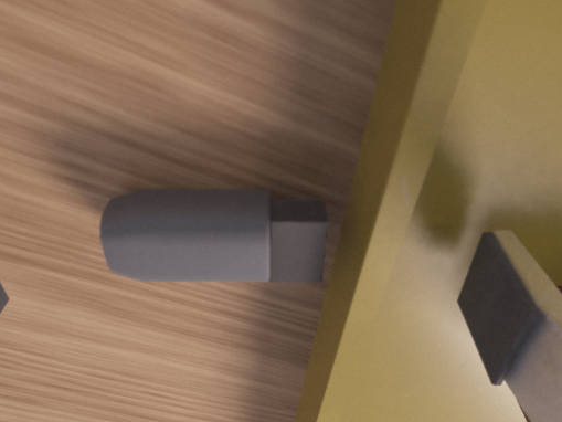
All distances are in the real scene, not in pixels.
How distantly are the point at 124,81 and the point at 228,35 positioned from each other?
0.81 inches

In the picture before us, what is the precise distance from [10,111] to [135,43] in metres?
0.028

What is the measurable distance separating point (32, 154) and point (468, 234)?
0.093 m

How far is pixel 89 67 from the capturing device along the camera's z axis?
7.7cm

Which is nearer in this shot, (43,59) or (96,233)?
(43,59)

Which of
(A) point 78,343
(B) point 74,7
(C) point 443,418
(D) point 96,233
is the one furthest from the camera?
(C) point 443,418

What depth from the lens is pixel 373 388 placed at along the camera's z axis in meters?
0.131

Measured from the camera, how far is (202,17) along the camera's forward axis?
0.237 ft

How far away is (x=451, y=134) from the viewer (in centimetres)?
8.2

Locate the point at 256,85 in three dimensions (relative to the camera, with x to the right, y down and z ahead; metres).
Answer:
(-0.004, -0.023, 0.079)

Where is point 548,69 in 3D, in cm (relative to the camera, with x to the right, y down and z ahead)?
(4.6, -2.4, 7.5)

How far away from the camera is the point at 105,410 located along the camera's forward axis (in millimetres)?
141

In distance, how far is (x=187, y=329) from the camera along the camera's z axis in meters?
0.119

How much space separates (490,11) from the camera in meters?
0.070

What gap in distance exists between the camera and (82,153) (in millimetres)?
87

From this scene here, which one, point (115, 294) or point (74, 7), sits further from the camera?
point (115, 294)

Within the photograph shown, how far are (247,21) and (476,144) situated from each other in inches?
1.89

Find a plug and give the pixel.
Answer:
(213,236)
